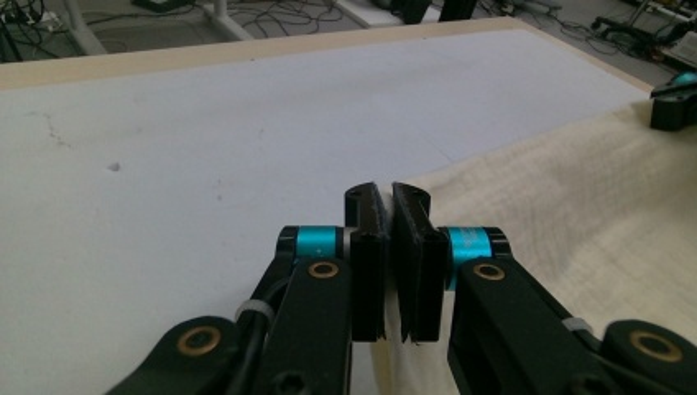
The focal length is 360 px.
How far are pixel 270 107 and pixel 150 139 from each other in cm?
8.0

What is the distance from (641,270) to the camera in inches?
7.70

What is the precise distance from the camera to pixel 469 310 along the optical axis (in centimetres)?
6.7

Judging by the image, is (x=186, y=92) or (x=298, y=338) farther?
(x=186, y=92)

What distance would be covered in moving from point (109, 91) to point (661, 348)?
0.286m

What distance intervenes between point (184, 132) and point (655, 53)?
3647 mm

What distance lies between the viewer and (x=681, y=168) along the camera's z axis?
0.746 ft

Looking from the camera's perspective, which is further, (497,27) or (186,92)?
(497,27)

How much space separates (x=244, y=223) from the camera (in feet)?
0.584

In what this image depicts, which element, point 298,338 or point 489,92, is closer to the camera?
point 298,338

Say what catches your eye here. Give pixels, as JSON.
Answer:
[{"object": "cloth", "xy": [561, 188]}]

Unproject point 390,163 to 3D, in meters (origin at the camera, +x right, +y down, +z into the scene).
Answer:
(0.027, -0.022, 0.231)

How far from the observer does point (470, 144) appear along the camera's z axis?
10.39 inches

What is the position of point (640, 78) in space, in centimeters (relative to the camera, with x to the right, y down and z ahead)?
(196.6, -80.5, 238.7)

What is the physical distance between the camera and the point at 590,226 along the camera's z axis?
8.13 inches

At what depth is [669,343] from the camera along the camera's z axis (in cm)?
5.4

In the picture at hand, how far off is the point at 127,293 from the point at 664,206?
12.03 inches

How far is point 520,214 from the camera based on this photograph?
0.191m
